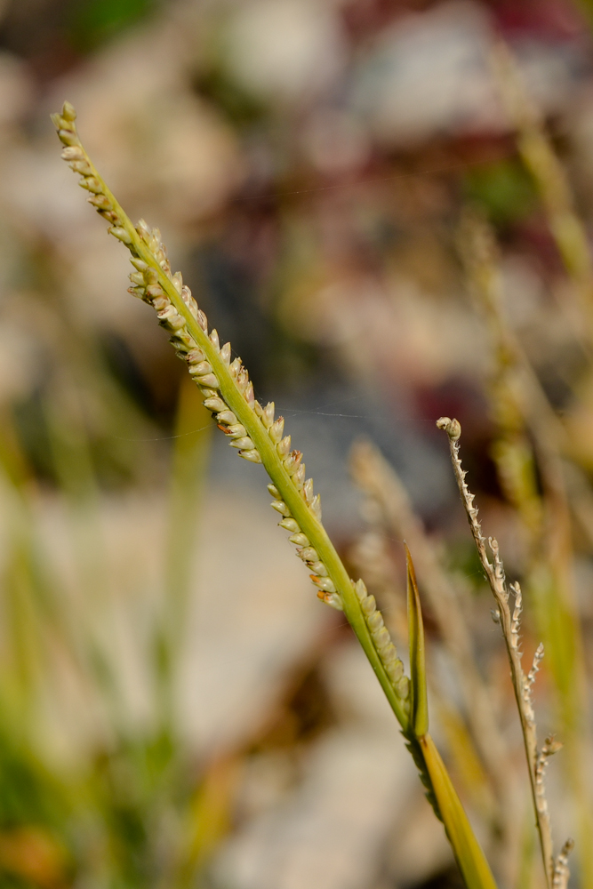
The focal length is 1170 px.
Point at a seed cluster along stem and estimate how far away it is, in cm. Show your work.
Location: (239, 410)
Edge pixels: (61, 116), (404, 730)
Size in the image = √((404 − 61)² + (730 − 116)²) = 703 px
Physical size ≈ 6.9 cm
Depth = focal length × physical size / size in the image = 1170 × 6.9 / 703 = 11.5 cm
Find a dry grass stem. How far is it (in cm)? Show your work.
Location: (441, 609)
Edge pixels: (366, 441), (505, 830)
Size in the image = √((505 − 366)² + (830 − 441)²) = 413 px
Physical size ≈ 6.3 cm
Depth = focal length × physical size / size in the image = 1170 × 6.3 / 413 = 17.8 cm
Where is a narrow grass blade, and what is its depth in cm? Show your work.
Location: (417, 654)
Edge pixels: (406, 544), (420, 736)
Size in the image = √((420 − 406)² + (736 − 544)²) = 193 px
Physical size ≈ 2.0 cm
Depth = focal length × physical size / size in the image = 1170 × 2.0 / 193 = 12.1 cm
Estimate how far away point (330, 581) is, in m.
0.116
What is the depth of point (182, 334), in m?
0.110
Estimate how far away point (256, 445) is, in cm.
11.4
